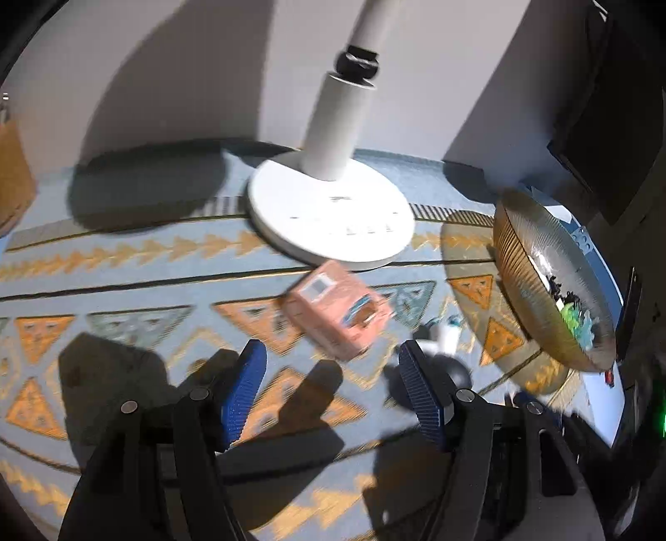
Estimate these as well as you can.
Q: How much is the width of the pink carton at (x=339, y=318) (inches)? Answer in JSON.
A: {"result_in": 2.3}
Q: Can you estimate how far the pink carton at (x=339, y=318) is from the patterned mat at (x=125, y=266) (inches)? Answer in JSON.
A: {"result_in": 6.3}
